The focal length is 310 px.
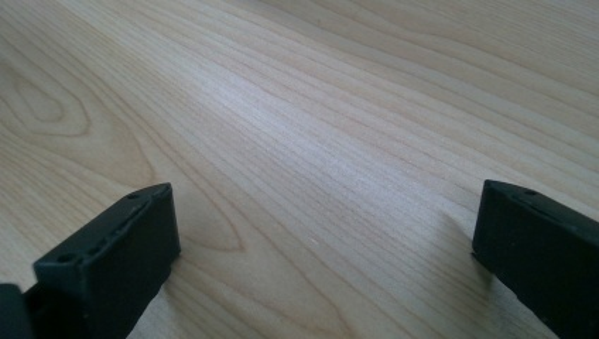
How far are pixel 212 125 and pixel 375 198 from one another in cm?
6.5

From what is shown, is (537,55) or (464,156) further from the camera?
(537,55)

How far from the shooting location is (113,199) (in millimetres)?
102

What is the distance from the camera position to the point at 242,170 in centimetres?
10.8

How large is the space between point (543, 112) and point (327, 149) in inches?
3.42

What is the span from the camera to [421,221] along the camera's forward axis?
99 millimetres

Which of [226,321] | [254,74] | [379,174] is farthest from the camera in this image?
[254,74]

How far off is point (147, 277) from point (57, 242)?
4.9 cm

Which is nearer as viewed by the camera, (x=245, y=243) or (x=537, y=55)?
(x=245, y=243)

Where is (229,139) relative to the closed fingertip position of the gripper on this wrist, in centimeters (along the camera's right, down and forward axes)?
(-3.4, -2.0, 0.1)

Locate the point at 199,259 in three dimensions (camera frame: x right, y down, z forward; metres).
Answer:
(-0.030, 0.027, 0.094)

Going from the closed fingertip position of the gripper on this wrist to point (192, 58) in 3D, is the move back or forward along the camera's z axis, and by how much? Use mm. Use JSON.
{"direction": "forward", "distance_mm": 19}

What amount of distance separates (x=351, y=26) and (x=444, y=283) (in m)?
0.113

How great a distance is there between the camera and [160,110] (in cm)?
11.9

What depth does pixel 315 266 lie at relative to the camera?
0.305ft

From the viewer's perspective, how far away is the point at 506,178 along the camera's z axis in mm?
106

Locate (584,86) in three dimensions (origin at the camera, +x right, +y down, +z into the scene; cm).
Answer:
(11.6, -3.4, 12.4)

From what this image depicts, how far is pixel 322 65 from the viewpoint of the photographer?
0.425 feet

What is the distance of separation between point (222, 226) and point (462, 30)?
13.6cm

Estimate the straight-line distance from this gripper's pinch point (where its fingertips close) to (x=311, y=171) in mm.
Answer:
10

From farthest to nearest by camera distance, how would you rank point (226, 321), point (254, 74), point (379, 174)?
1. point (254, 74)
2. point (379, 174)
3. point (226, 321)

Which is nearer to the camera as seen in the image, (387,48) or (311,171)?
(311,171)

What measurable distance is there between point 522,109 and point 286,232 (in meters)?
0.104

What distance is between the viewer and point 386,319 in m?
0.086

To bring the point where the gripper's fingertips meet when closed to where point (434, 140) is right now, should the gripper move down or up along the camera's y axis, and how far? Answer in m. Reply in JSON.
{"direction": "up", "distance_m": 0.019}

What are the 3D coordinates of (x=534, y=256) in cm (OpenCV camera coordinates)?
(5.0, 1.8, 6.4)

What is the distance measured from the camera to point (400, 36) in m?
0.138
